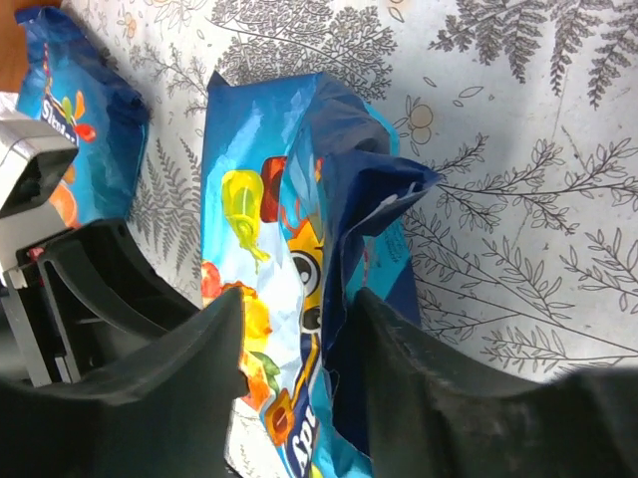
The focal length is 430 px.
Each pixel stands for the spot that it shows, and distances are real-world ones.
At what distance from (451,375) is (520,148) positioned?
0.119 meters

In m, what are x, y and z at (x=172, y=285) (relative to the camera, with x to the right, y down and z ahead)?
(-0.113, 0.036, 0.328)

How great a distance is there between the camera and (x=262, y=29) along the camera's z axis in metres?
0.232

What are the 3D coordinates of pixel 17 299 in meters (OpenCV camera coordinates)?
(-0.142, 0.028, 0.195)

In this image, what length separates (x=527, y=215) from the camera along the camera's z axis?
0.166m

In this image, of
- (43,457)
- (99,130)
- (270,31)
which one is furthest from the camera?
(99,130)

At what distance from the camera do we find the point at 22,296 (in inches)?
7.70

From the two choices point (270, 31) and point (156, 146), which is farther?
point (156, 146)

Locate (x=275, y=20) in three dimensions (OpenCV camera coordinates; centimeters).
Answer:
(-2.3, -11.5, 22.6)

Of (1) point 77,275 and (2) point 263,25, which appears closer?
(1) point 77,275

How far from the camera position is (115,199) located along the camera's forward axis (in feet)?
1.080

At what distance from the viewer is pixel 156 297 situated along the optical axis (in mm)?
247

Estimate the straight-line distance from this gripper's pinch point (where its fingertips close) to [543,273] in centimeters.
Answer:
9.4

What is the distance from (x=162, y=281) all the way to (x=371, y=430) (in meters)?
0.180

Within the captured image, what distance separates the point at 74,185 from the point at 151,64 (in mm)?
111

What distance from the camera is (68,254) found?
0.201 m

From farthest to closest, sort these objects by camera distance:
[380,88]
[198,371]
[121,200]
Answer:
[121,200] → [380,88] → [198,371]

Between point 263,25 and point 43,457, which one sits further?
point 263,25

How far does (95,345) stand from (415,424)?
0.195 meters

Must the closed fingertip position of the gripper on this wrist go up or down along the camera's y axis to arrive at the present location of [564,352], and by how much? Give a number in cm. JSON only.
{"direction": "down", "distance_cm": 2.3}

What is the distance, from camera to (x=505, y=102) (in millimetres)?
164

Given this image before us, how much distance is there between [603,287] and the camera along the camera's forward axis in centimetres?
15.4

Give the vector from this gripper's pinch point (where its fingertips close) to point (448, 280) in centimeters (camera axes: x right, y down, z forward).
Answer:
(6.3, -0.2, 4.0)

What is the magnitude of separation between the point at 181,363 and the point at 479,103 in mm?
147

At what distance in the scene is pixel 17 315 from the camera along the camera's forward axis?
197 mm

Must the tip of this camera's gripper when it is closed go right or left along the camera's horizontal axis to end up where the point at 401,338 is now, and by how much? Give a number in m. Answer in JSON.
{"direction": "right", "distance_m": 0.026}

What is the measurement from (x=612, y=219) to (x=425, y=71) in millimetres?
90
